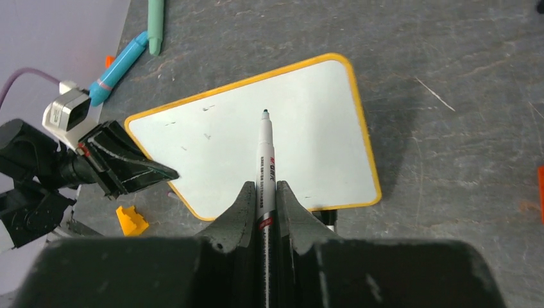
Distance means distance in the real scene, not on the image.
Q: Please determine how far apart the point at 360,21 and the point at 58,197 are. Round it.
A: About 53 cm, straight-line.
Q: Verify: the point at 487,70 has smaller depth from the camera than the point at 58,197. Write 1 for yes and 0 for no.
A: 1
Q: Find the distance between the point at 30,20 and the point at 487,70. Round it.
A: Roughly 87 cm.
Q: Using depth, how far is the point at 296,237 from the point at 373,68? Round it.
A: That's roughly 39 cm.
